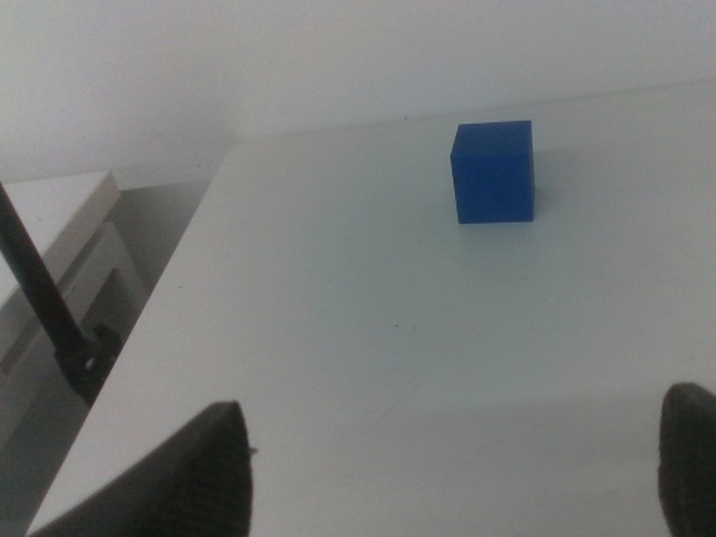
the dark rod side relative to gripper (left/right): left
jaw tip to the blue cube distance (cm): 30
